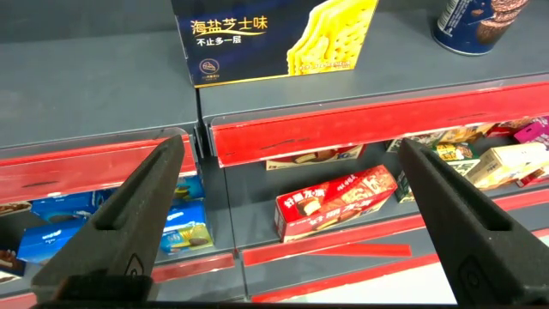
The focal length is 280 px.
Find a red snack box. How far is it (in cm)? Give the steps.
Position in the image: (332, 202)
Edge pixels: (275, 221), (397, 184)
Size in the image = sqrt((397 - 275)^2 + (221 - 184)^2) = 127 px
True size: about 23.2 cm
Distance = focal length * true size / size in the image = 280 * 23.2 / 127 = 51.1 cm
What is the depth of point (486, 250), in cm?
6.8
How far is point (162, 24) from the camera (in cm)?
28.2
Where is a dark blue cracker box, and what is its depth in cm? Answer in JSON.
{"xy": [45, 239], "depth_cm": 41.6}
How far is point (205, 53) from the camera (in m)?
0.21
